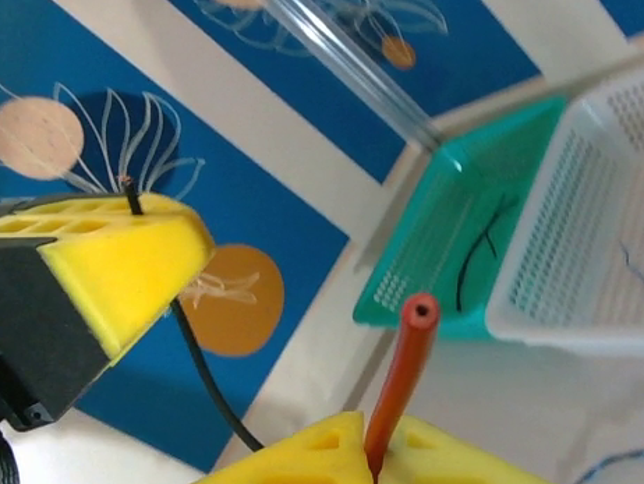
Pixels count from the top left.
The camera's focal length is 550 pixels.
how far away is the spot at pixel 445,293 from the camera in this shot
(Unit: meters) 0.816 meters
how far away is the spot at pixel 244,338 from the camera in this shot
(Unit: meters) 0.814 meters
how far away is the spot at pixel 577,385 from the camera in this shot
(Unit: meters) 0.532 meters
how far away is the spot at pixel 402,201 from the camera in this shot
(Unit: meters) 0.955 meters
